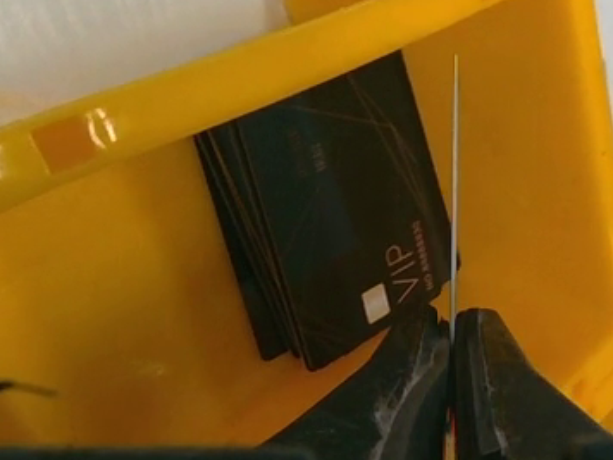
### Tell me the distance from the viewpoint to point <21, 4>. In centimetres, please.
The estimated depth of point <21, 4> from the camera is 18.1 cm.

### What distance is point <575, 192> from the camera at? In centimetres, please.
Measured from the camera, point <575, 192> is 19.0 cm away.

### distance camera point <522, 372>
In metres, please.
Measured from the camera, point <522, 372> is 0.095 m away.

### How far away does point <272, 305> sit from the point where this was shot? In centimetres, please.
Point <272, 305> is at a depth of 22.2 cm.

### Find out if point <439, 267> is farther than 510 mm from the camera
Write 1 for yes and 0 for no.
0

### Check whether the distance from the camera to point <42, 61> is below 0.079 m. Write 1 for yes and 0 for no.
0

